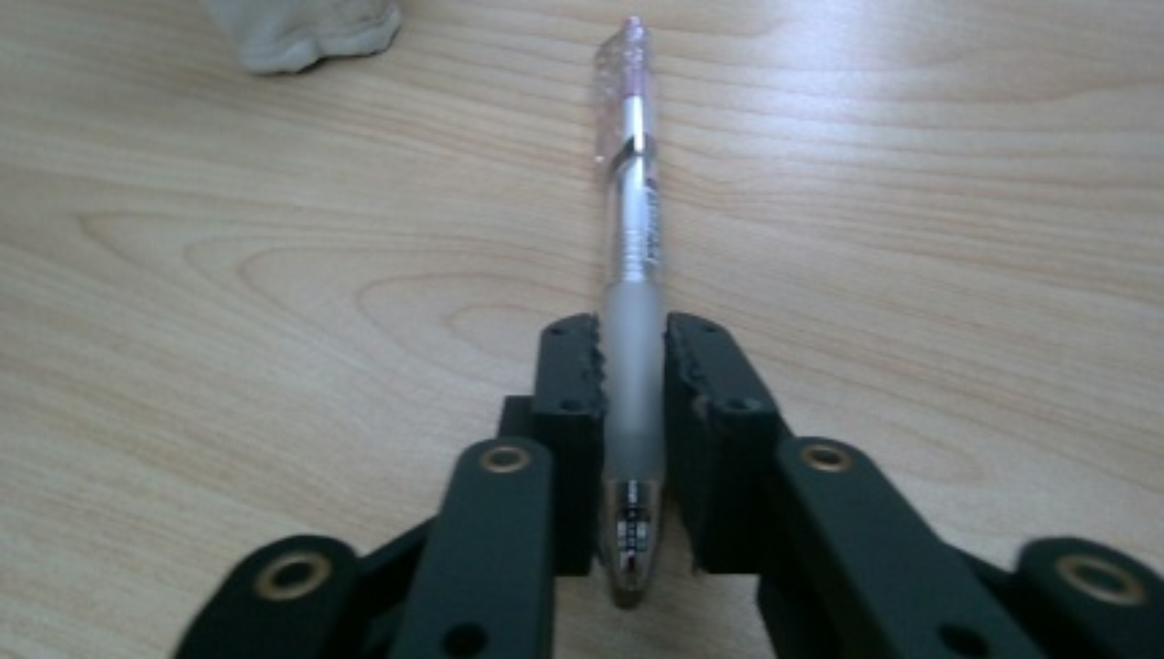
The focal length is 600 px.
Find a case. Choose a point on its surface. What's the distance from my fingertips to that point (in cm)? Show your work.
Where the fingertips would meet: pixel (627, 364), depth ≈ 11.2 cm
Case: pixel (300, 28), depth ≈ 16.1 cm
Forward = object depth - fingertip depth = 16.1 - 11.2 = 4.9 cm
Right of the fingertips ≈ -8.5 cm
Down from the fingertips ≈ -8.8 cm
Distance = sqrt(forward^2 + right^2 + down^2) = sqrt(4.9^2 + (-8.5)^2 + (-8.8)^2) = 13.2 cm
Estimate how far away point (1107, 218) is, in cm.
13.6
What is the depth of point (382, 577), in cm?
6.1
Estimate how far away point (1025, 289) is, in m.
0.126
